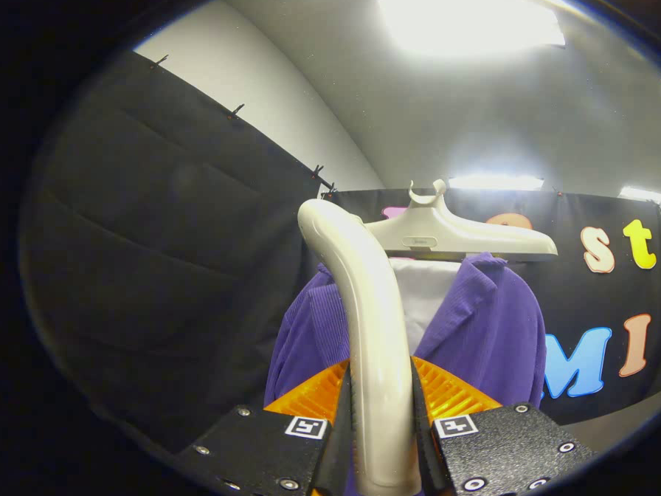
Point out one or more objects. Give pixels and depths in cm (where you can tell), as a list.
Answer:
- cream plastic hanger (455, 237)
- purple ribbed-fabric garment (492, 333): 18.8 cm
- white inner panel (423, 292): 26.2 cm

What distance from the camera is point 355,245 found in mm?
134

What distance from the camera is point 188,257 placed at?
67.7 cm

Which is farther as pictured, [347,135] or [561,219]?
[347,135]

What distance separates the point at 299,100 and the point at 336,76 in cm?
48.6

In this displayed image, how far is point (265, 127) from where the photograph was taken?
1.358 metres

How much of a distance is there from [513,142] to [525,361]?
9.055 ft

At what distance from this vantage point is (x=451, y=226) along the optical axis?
0.301m

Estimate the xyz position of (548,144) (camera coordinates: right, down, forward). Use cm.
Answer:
(216.2, -131.2, 150.8)

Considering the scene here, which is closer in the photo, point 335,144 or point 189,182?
point 189,182

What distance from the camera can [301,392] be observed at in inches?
3.55

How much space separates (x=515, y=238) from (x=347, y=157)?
8.595 ft

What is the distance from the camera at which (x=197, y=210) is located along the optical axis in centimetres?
72.2

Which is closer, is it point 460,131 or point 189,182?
point 189,182

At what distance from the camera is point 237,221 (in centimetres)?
86.3

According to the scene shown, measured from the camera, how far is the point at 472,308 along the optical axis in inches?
7.98

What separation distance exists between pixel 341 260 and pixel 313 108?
2.246 m

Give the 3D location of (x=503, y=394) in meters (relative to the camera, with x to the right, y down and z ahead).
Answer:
(0.164, 0.174, 0.153)
